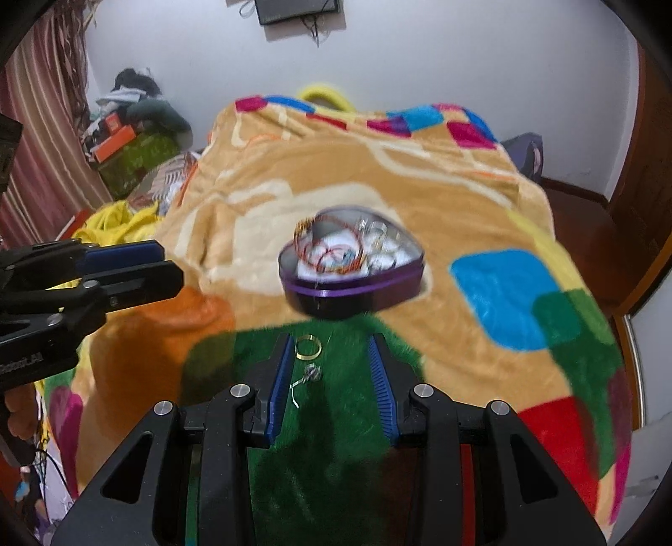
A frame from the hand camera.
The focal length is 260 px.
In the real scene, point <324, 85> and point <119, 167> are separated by 1.307 m, point to point.
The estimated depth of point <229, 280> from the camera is 0.210 m.
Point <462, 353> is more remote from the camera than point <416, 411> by 0.074 m.
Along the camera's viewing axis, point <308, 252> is 0.196 m out.
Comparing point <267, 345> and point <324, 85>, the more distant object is point <324, 85>.
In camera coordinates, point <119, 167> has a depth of 1.109 m.
